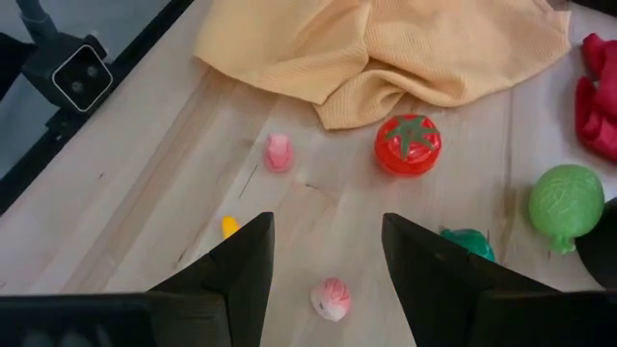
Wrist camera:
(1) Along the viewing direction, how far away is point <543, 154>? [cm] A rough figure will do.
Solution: 32 cm
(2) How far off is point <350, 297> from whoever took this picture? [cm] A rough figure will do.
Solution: 24 cm
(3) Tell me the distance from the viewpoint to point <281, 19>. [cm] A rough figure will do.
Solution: 31 cm
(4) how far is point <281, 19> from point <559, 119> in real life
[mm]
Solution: 323 mm
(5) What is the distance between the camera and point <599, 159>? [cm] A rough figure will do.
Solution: 33 cm
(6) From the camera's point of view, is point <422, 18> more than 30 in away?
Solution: No
